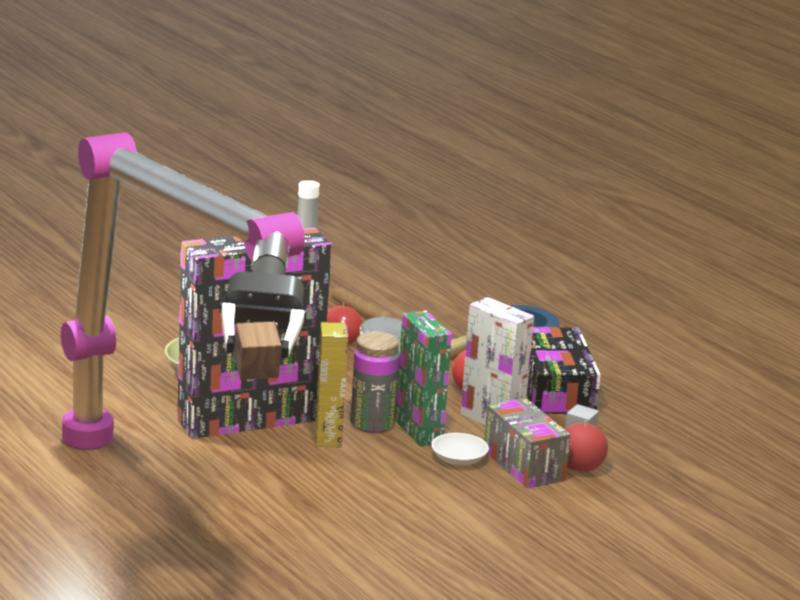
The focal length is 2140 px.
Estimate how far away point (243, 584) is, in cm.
270.4
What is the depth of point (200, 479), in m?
2.95
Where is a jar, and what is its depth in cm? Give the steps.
Pixel: (375, 382)
Opposite edges: (372, 432), (378, 332)
Span in pixels = √((378 − 372)² + (432 − 332)²) = 100 px
Actual span ≈ 14.6 cm
Depth = focal length × actual span ÷ span in pixels = 2140 × 14.6 ÷ 100 = 312.4 cm
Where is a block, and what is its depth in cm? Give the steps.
Pixel: (257, 350)
Opposite edges: (257, 323), (257, 378)
Span in pixels = 378 − 323 = 55 px
Actual span ≈ 6.5 cm
Depth = focal length × actual span ÷ span in pixels = 2140 × 6.5 ÷ 55 = 252.9 cm
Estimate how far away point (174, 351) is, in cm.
325.8
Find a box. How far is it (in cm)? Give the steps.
Pixel: (495, 357)
Opposite edges: (465, 359), (528, 364)
Span in pixels = √((528 − 465)² + (364 − 359)²) = 63 px
Actual span ≈ 9.7 cm
Depth = focal length × actual span ÷ span in pixels = 2140 × 9.7 ÷ 63 = 329.5 cm
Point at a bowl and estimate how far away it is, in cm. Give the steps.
Pixel: (459, 448)
Opposite edges: (433, 449), (487, 449)
Span in pixels = 487 − 433 = 54 px
Actual span ≈ 7.7 cm
Depth = focal length × actual span ÷ span in pixels = 2140 × 7.7 ÷ 54 = 305.1 cm
